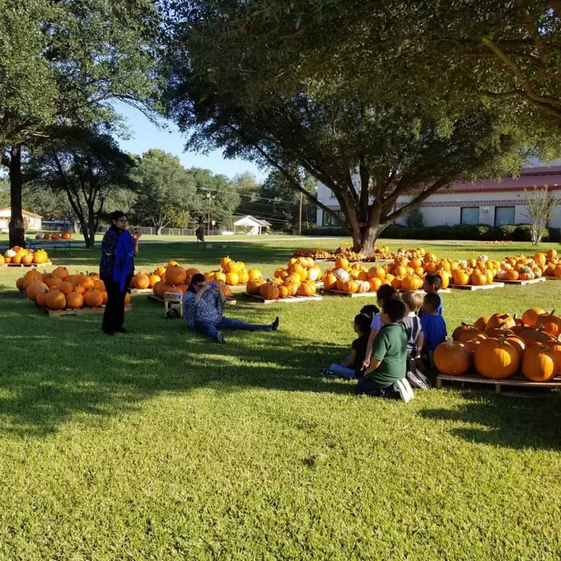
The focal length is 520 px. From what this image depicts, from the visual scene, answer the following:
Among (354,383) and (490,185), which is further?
(490,185)

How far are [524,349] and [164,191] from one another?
247ft

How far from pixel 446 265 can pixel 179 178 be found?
6944 centimetres

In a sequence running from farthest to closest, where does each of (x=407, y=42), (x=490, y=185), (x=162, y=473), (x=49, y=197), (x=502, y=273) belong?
1. (x=49, y=197)
2. (x=490, y=185)
3. (x=502, y=273)
4. (x=407, y=42)
5. (x=162, y=473)

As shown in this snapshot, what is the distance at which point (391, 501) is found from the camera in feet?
10.4

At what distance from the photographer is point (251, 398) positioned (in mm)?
4891

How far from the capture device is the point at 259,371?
5762 millimetres

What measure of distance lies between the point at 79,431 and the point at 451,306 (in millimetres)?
7658

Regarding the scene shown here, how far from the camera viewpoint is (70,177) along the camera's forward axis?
3139 cm

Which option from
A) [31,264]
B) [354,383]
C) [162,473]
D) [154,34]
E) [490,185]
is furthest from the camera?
[490,185]

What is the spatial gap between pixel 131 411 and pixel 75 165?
93.3 ft

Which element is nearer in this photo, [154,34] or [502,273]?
[154,34]

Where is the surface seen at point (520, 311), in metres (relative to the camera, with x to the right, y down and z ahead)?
(4.42, 0.56, 9.60)

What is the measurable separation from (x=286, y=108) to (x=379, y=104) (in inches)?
191

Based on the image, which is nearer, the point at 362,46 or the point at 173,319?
the point at 362,46

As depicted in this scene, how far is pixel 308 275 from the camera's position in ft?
40.1

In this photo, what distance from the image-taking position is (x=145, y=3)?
48.3ft

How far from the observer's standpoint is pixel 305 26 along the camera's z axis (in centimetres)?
499

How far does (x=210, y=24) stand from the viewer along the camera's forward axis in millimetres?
5590

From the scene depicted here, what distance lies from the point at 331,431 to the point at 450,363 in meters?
1.83

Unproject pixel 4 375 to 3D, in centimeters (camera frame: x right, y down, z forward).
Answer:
(-287, 99, 541)

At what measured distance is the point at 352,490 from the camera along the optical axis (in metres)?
3.29

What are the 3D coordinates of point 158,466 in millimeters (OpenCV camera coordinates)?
(-840, 1276, 3578)
